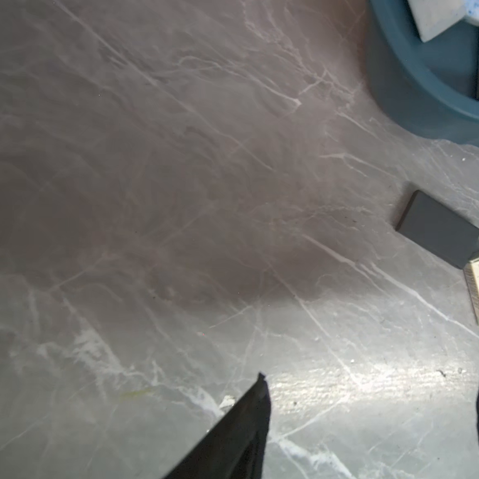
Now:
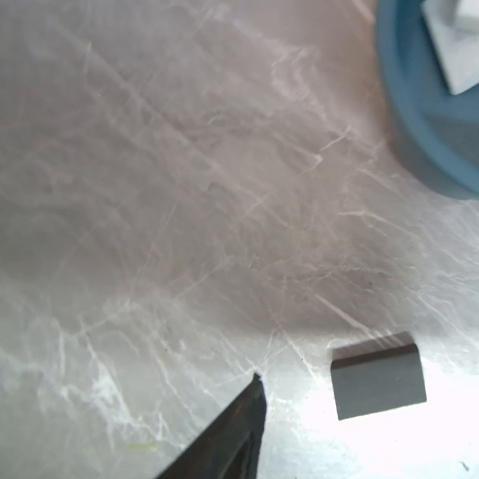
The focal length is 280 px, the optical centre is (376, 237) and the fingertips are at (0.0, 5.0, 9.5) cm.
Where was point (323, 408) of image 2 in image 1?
[316, 337]
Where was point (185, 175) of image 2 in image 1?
[157, 118]
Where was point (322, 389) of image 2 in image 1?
[314, 320]
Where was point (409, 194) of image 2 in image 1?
[385, 137]
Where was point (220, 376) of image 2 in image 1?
[214, 318]
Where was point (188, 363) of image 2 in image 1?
[179, 309]
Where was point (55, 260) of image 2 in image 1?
[13, 213]
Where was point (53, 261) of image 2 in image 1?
[11, 215]
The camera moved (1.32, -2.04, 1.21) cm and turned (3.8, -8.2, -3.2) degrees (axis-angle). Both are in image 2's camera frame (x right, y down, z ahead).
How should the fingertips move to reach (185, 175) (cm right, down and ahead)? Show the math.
Match in image 1: (157, 118)
Lens distortion: small
With the camera's turn undone = (157, 118) rotated by (-3.8, 8.2, 3.2) degrees = (225, 139)
Disparity in x = 225 − 185 = 40 px
Pixels from centre = 225 − 376 = -151 px
Depth = (focal length × move right − pixels from centre × move ahead) / disparity = (280 × 1.32 − (-151) × 1.21) / 40 = (369.6 − (-182.71)) / 40 = 552.31 / 40 = 13.8 cm
Right of the camera ≈ -9.4 cm
Down from the camera ≈ -2.9 cm
Offset = (right, down, depth) − fingertips = (-9.4, -2.9, 13.8) − (0.0, 5.0, 9.5) = (-9.4, -7.9, 4.3) cm
Between the fingers? no
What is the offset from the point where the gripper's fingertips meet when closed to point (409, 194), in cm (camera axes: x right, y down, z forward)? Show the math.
Match in image 1: (385, 137)
Lens distortion: small, but non-square pixels can throw off triangulation
Depth by eye ≈ 14.7 cm
Right of the camera ≈ 1.7 cm
Down from the camera ≈ -2.1 cm
Offset = (right, down, depth) − fingertips = (1.7, -2.1, 14.7) − (0.0, 5.0, 9.5) = (1.7, -7.1, 5.2) cm
Between the fingers? no
